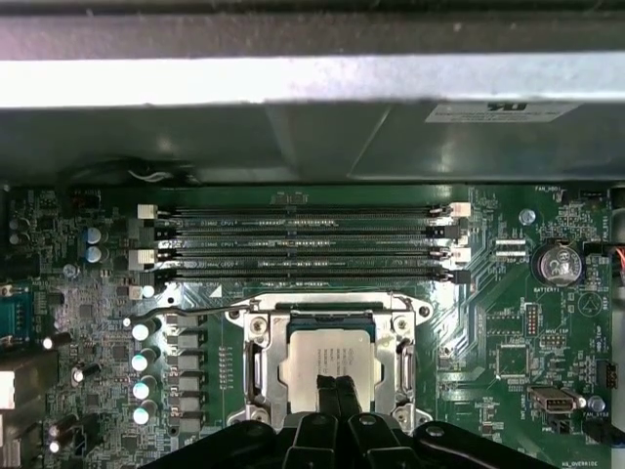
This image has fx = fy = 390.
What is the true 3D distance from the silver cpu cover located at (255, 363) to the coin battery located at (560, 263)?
6.2 inches
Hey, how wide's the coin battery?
0.9 inches
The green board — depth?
7.6 inches
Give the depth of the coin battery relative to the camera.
7.4 inches
